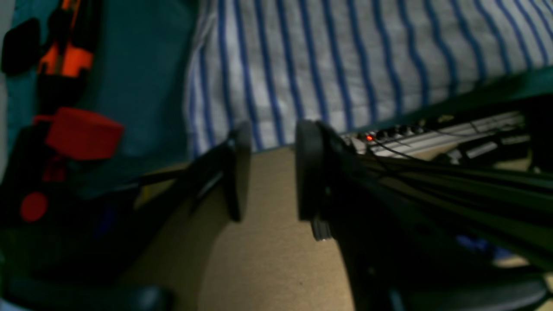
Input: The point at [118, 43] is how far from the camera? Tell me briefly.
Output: Its depth is about 7.6 inches.
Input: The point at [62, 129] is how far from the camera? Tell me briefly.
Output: Its depth is about 6.7 inches.
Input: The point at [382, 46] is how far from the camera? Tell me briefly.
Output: Its depth is about 7.0 inches.
